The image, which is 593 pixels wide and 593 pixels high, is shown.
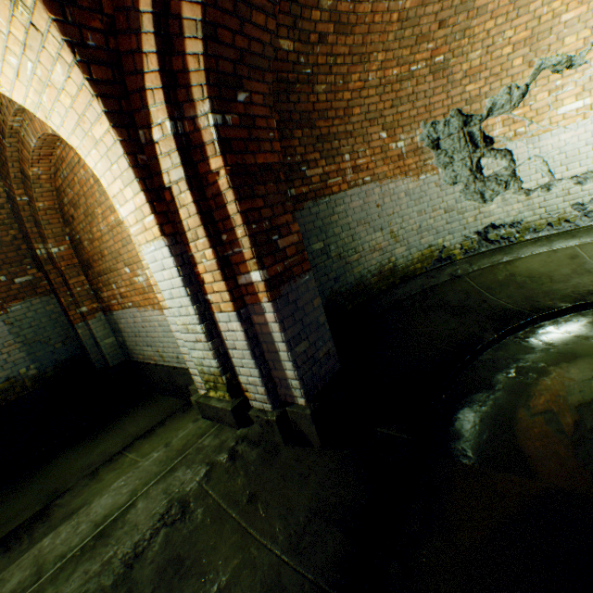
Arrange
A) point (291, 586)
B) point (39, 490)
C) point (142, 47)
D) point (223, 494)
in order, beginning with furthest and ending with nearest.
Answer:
point (39, 490) → point (223, 494) → point (142, 47) → point (291, 586)

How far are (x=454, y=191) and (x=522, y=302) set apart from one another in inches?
80.2

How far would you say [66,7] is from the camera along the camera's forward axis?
182cm

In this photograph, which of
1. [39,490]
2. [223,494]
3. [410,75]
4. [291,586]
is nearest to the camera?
[291,586]

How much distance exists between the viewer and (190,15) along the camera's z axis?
1.86 meters

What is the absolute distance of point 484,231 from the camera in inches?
200

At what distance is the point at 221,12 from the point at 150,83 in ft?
2.17

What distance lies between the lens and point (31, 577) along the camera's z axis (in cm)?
197

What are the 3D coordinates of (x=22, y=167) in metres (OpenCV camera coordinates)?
(-4.24, -2.00, 4.59)

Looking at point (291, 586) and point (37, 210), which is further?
point (37, 210)

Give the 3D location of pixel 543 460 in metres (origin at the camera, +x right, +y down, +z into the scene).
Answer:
(1.79, 1.19, 2.15)

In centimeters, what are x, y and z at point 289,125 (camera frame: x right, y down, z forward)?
(-8, -205, 355)

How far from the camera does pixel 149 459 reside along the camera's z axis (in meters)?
2.81

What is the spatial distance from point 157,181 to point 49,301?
5.12 metres

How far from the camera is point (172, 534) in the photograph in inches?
80.7

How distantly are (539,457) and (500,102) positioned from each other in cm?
489

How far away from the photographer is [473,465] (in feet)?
7.49

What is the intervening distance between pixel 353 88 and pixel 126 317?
508 centimetres

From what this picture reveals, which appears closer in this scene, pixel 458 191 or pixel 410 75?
pixel 410 75

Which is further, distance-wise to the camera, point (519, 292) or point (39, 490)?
point (519, 292)

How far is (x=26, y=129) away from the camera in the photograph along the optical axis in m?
3.98

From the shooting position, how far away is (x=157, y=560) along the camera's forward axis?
1.93m

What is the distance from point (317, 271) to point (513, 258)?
357 centimetres
